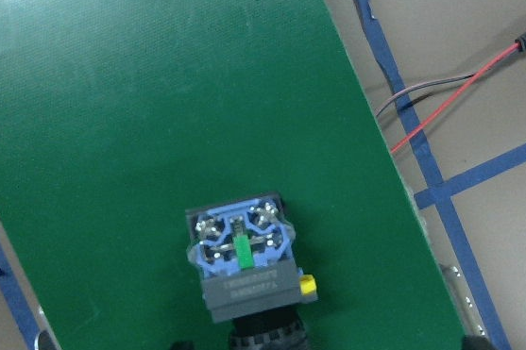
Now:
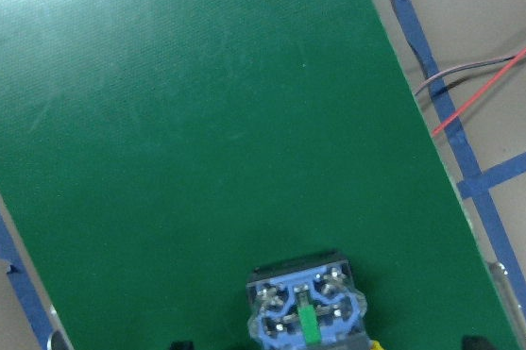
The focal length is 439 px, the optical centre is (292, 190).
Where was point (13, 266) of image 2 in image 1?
[1, 269]
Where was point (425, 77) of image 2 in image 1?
[392, 93]
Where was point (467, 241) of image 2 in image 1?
[421, 246]
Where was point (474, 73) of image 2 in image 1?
[437, 89]
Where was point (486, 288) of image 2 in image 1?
[439, 288]
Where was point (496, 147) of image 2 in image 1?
[457, 158]
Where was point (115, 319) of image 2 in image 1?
[98, 317]
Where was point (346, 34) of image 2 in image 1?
[311, 57]
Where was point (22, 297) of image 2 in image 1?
[9, 299]
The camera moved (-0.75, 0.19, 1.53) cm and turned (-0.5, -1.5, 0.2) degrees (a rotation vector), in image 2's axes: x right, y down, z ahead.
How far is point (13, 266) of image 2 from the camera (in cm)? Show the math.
Match in image 1: (1, 269)
Lens distortion: small
With the camera's turn undone = (1, 269) rotated by (0.5, 1.5, -0.2) degrees = (18, 265)
Disparity in x = 18 - 13 = 5 px, too small to triangulate
Depth: about 22.6 cm
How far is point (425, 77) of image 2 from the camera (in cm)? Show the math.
Match in image 1: (392, 93)
Lens distortion: small
With the camera's turn undone = (392, 93) rotated by (0.5, 1.5, -0.2) degrees = (404, 88)
Disparity in x = 404 - 425 = -21 px
Pixels from centre = 404 - 292 = 112 px
Depth = (focal length * move right - pixels from centre * move ahead) / disparity = (439 * (-0.75) - 112 * 1.53) / (-21) = (-329.25 - 171.36) / (-21) = -500.61 / (-21) = 23.8 cm
